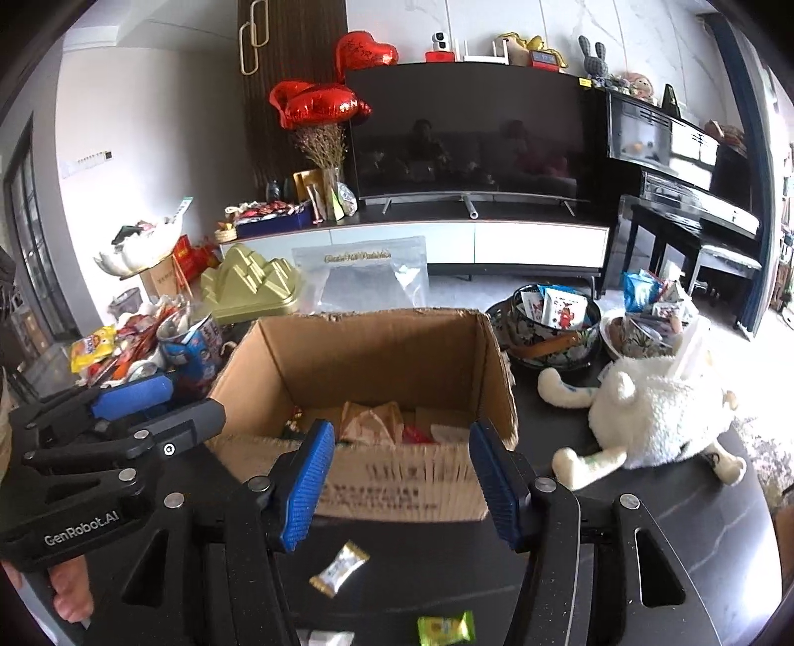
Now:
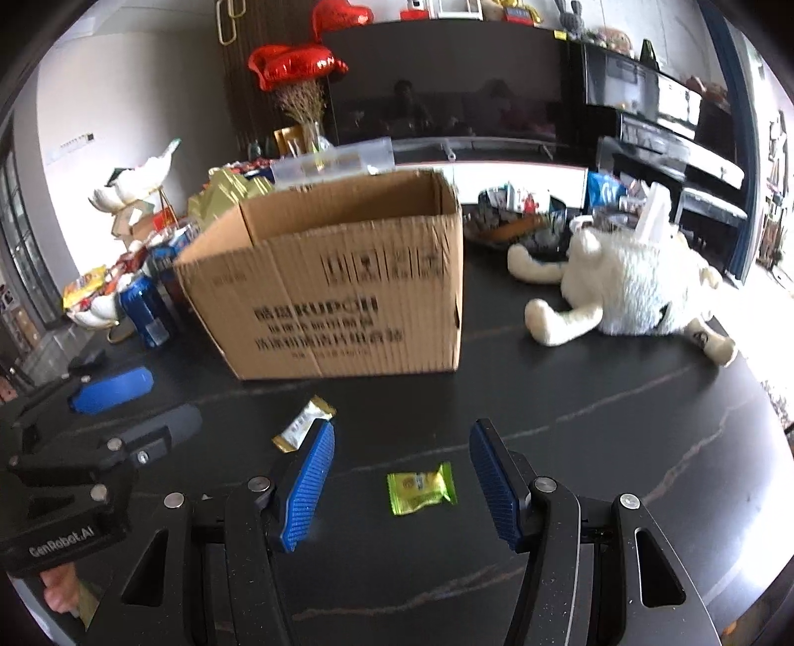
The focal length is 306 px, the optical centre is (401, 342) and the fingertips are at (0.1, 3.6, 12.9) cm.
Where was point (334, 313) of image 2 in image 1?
[374, 493]
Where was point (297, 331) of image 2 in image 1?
[334, 497]
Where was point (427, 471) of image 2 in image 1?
[453, 618]
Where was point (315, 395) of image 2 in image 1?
[349, 540]
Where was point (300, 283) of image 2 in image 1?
[343, 476]
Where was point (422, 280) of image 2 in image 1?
[467, 481]
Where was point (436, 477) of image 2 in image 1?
[460, 624]
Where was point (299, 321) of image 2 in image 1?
[337, 492]
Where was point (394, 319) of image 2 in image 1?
[433, 499]
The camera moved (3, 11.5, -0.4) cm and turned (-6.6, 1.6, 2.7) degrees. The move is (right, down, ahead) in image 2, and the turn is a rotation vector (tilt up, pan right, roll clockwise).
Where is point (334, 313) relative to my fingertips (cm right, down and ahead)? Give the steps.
In image 1: (374, 493)
Lens distortion: too large to triangulate
Depth ≈ 23.3 cm
Right of the camera = (x - centre x) · depth / focal length = (334 - 401) · 23.3 / 306 = -5.1 cm
Down from the camera = (y - centre y) · depth / focal length = (313 - 342) · 23.3 / 306 = -2.2 cm
Offset = (right, down, depth) - fingertips = (-5.1, -2.2, 23.3) - (0.1, 3.6, 12.9) = (-5.2, -5.8, 10.4) cm
Would the fingertips close on that exact spot? no
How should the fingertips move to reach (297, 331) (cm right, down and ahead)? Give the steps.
In image 1: (334, 497)
Lens distortion: too large to triangulate
Depth ≈ 24.7 cm
Right of the camera ≈ -8.7 cm
Down from the camera ≈ -0.9 cm
Offset = (right, down, depth) - fingertips = (-8.7, -0.9, 24.7) - (0.1, 3.6, 12.9) = (-8.8, -4.5, 11.8) cm
Would the fingertips close on that exact spot? no
